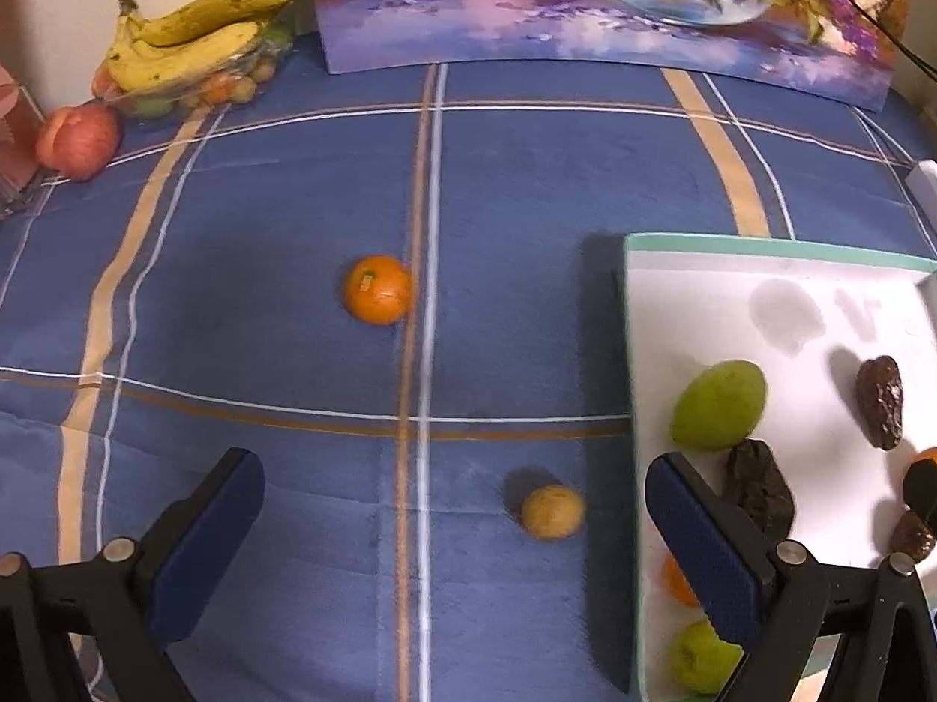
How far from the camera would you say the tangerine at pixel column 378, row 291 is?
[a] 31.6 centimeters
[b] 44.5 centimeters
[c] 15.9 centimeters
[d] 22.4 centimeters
d
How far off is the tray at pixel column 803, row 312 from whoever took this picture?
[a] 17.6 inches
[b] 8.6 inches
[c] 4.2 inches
b
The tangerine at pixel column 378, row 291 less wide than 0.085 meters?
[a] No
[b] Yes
b
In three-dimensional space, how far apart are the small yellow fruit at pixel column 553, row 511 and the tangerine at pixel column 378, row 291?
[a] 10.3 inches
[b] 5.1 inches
b
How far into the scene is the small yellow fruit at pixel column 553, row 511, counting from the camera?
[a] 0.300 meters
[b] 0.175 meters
b
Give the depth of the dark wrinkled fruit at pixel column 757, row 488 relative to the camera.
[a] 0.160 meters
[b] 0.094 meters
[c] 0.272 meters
a
